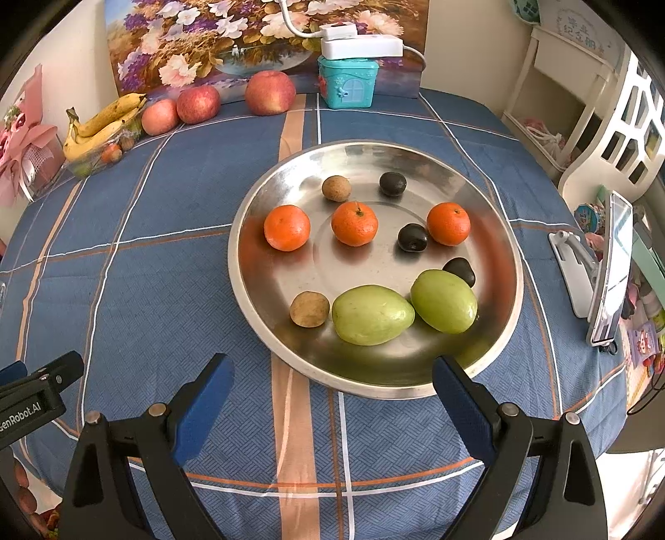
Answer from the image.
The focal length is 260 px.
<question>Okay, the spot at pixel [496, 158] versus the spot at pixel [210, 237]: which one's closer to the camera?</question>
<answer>spot at pixel [210, 237]</answer>
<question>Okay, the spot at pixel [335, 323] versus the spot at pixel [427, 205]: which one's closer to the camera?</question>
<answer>spot at pixel [335, 323]</answer>
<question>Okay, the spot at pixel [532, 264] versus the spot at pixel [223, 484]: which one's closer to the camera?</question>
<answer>spot at pixel [223, 484]</answer>
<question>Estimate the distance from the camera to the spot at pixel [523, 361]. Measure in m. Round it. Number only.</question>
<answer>0.16</answer>
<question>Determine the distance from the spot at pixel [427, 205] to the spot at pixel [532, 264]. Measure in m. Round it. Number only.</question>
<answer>0.13</answer>
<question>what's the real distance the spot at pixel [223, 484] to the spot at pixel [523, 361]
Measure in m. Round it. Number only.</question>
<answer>0.25</answer>
